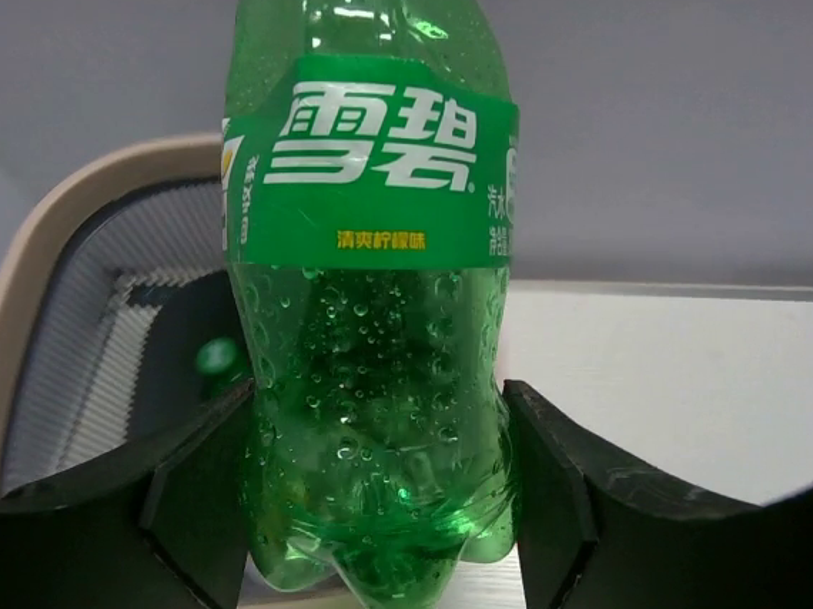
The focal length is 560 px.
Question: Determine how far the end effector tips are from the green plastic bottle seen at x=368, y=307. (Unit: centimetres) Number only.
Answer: 4.9

